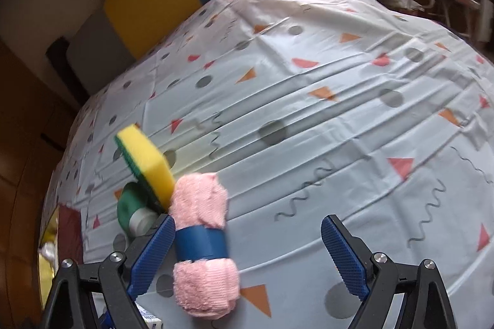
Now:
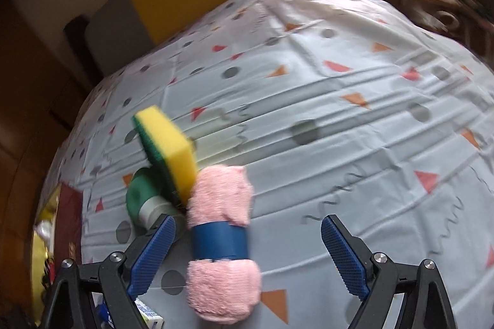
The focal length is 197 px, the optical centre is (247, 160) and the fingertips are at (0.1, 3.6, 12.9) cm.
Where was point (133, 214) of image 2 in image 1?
[124, 226]
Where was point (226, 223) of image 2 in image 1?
[202, 226]
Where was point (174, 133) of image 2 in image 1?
[150, 149]
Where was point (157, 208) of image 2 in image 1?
[144, 218]
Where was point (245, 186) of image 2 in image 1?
[218, 191]
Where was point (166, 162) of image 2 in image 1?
[145, 176]
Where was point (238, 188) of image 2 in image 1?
[210, 193]
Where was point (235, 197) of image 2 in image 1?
[208, 202]
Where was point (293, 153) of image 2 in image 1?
[263, 155]
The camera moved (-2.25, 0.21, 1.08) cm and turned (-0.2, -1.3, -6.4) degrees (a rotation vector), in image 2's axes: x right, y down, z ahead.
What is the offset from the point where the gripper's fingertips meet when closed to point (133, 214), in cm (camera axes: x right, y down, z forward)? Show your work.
In image 1: (124, 226)
Lens distortion: too large to triangulate
Estimated depth: about 16.7 cm
Right of the camera: about -11.4 cm
Down from the camera: about 5.4 cm
From the fingertips = (right, down, depth) - fingertips = (-11.4, 5.4, 16.7) - (0.1, 3.6, 12.9) = (-11.5, 1.8, 3.8) cm
If I closed now, would that point be between the fingertips? no
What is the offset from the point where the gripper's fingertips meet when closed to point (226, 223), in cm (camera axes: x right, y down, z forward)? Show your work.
In image 1: (202, 226)
Lens distortion: too large to triangulate
Estimated depth: about 13.7 cm
Right of the camera = (x - centre x) * depth / focal length = (226 - 247) * 13.7 / 197 = -1.5 cm
Down from the camera = (y - centre y) * depth / focal length = (223 - 160) * 13.7 / 197 = 4.4 cm
From the fingertips = (right, down, depth) - fingertips = (-1.5, 4.4, 13.7) - (0.1, 3.6, 12.9) = (-1.6, 0.8, 0.8) cm
If I closed now, would that point be between the fingertips? maybe
